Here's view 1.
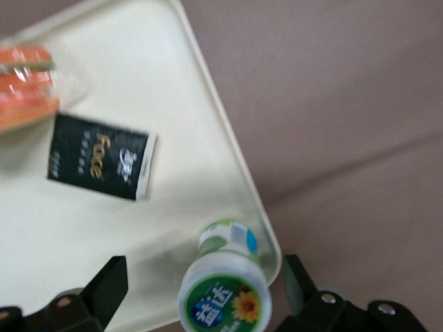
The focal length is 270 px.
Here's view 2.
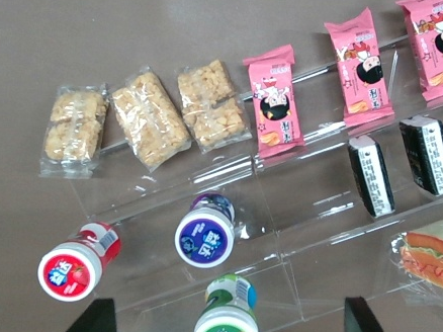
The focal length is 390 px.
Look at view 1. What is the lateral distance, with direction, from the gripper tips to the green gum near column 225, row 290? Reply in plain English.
1.0 centimeters right to line up with the green gum near column 225, row 290.
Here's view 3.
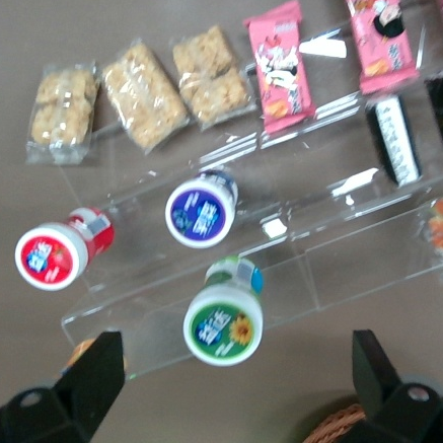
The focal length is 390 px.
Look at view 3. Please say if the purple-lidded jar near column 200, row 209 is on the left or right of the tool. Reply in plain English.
I'd say left.
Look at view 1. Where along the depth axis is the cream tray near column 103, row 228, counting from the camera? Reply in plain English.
I'd estimate 23.4 centimeters.
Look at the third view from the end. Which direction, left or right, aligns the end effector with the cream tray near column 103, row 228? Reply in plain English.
For the cream tray near column 103, row 228, it's left.
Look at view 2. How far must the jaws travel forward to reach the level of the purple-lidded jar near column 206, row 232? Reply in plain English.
20.2 centimeters along the approach axis.
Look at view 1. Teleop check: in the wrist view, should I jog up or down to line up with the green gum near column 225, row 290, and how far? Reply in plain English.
Target offset 1.5 centimeters down.
